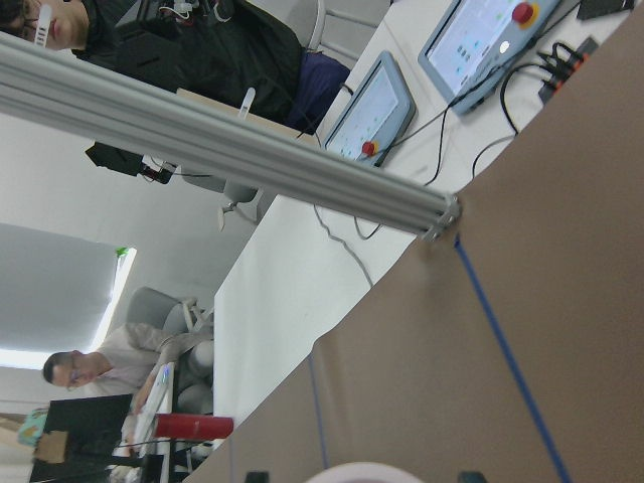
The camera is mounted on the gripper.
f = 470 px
Tell me the distance from the camera to the spot at column 271, row 396. (in millimeters) Roughly is fine. Return JSON.
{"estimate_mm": 985}
How much distance separates the camera from the spot at column 247, row 31, in millimeters? Roughly is fine. Return JSON.
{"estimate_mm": 1438}
Is the spot at column 132, row 369 more than 4000mm from where the picture was taken? Return JSON.
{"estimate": false}
Report the point-to-point distance between the spot at column 271, row 396 and the spot at column 247, row 31. (in millimeters) Roughly is fine. Return JSON.
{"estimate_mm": 1084}
Which object has the greater depth, the spot at column 441, row 447 or the spot at column 138, row 116? Return JSON.
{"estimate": "spot at column 441, row 447"}
Which is the more distant of the spot at column 450, row 114 and the spot at column 469, row 372? Return JSON.
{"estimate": "spot at column 450, row 114"}
Next, the distance between the spot at column 138, row 116 and the spot at column 469, row 372. (in millimeters) Roughly is fine. Return JSON.
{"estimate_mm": 456}
